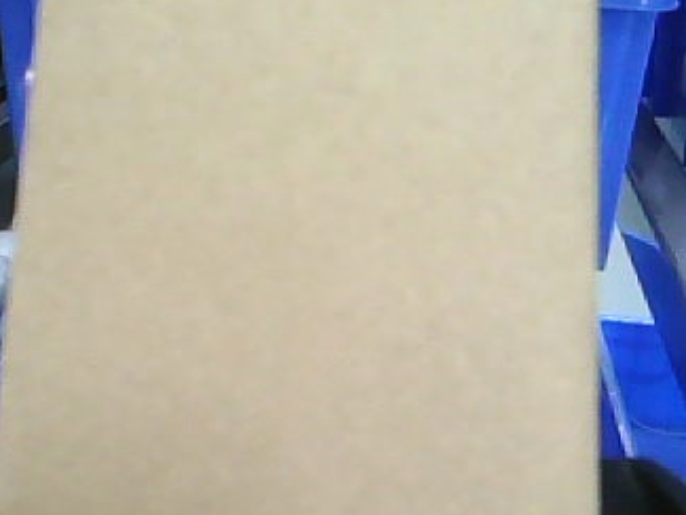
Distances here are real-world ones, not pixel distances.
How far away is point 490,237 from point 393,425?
0.017 m

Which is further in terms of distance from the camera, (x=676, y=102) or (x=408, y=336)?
(x=676, y=102)

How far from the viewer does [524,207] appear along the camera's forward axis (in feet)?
0.278

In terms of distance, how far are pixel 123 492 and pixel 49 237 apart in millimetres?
21

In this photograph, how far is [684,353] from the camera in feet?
1.710

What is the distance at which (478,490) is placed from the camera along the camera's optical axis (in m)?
0.083

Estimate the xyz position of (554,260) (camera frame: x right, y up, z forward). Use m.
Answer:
(0.017, 0.000, 0.085)

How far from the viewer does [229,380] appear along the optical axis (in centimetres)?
8.2

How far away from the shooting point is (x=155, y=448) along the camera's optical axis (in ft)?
0.268

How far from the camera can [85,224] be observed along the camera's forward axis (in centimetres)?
8.2

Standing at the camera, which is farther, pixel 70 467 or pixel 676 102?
pixel 676 102

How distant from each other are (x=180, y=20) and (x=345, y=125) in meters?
0.016

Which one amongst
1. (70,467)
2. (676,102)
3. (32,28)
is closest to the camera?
(70,467)

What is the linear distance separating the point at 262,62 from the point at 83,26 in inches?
0.61

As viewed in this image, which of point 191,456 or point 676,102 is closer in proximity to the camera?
point 191,456

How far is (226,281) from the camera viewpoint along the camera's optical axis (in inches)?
3.22

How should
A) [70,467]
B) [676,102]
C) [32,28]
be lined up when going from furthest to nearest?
[676,102], [32,28], [70,467]

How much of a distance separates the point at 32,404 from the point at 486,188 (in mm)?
40

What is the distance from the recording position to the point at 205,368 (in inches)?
3.21

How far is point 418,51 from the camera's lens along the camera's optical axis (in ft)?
0.280

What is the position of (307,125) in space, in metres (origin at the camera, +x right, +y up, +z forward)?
(-0.003, 0.011, 0.084)

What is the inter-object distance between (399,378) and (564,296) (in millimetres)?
15

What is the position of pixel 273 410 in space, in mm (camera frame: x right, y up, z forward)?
(-5, -12, 82)
